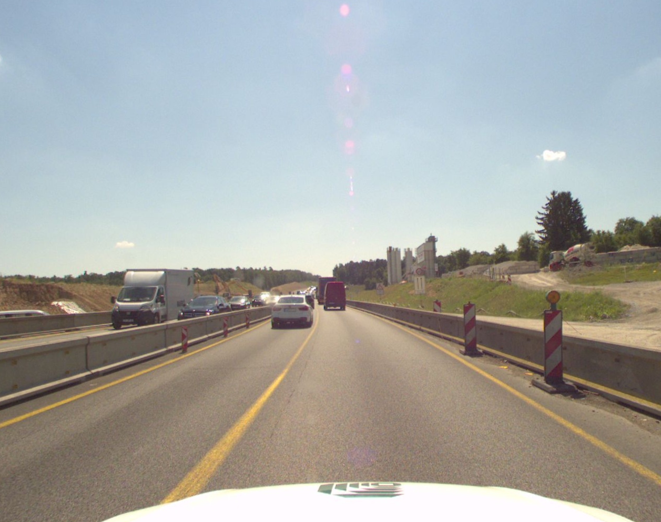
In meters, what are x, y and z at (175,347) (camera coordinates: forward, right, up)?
(13.94, -4.17, -2.34)

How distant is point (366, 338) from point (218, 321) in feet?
19.4

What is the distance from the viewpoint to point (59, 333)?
74.0 ft

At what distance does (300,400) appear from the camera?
726 centimetres

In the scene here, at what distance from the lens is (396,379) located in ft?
28.7

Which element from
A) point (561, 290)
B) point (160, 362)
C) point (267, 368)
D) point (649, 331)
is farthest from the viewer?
point (561, 290)

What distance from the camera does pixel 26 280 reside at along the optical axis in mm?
82163

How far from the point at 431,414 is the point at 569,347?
3.06 metres

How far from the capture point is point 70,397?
804 cm

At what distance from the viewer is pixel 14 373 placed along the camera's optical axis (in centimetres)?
755

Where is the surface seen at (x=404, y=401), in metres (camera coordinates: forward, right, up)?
(7.03, 1.04, -1.95)

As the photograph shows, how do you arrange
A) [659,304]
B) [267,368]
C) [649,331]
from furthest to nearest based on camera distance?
[659,304] → [649,331] → [267,368]

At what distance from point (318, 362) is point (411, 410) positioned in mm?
5034

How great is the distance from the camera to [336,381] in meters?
8.71

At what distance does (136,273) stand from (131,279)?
2.42 ft

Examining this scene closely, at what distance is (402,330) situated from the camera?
20131mm

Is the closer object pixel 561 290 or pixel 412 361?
pixel 412 361

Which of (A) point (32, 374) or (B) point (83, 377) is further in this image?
(B) point (83, 377)

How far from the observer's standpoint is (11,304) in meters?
74.4

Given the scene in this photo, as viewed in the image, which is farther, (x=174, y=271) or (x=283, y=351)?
(x=174, y=271)

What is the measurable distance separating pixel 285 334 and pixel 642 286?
94.9 feet

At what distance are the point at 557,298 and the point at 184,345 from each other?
1127 inches

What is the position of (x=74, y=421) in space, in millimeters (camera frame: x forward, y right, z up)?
(6526, -3238, -2013)
